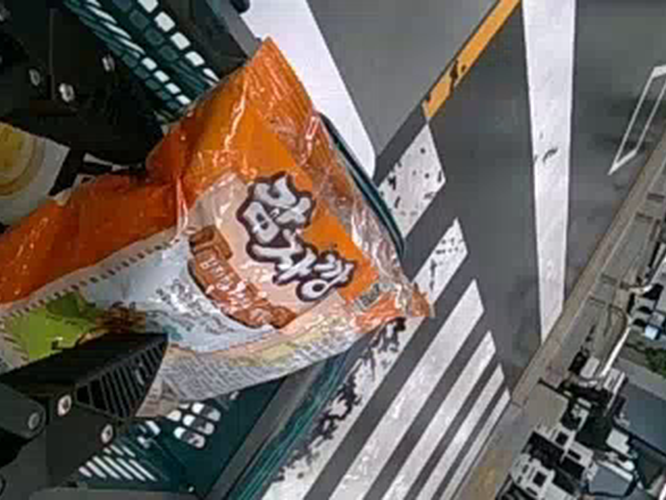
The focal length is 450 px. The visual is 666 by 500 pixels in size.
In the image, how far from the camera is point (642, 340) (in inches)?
372.72

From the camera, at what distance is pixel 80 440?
0.556ft

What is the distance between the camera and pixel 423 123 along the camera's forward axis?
189.5cm

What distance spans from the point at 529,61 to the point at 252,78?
102.89 inches

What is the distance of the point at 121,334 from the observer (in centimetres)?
21.4

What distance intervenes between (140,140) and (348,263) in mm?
114

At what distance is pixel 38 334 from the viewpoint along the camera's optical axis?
211 mm

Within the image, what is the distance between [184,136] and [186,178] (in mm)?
19

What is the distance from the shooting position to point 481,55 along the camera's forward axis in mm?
2019

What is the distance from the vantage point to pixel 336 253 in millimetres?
219

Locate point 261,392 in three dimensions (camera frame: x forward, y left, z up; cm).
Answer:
(27.7, 4.4, -8.8)

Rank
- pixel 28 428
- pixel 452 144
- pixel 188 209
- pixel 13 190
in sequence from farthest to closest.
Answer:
pixel 452 144 → pixel 13 190 → pixel 188 209 → pixel 28 428

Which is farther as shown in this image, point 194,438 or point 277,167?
point 194,438

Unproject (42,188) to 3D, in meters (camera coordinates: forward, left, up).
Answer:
(0.244, 0.161, 0.034)

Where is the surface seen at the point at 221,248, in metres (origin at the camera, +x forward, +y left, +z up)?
(0.195, 0.048, 0.000)

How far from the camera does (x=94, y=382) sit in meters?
0.179

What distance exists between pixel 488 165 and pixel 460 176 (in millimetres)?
284

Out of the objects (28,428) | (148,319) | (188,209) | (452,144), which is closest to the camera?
(28,428)

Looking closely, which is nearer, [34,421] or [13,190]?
[34,421]

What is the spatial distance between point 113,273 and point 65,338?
0.166ft

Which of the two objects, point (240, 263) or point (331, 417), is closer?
point (240, 263)

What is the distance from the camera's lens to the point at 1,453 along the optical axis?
137mm

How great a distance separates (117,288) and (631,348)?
11.442 metres
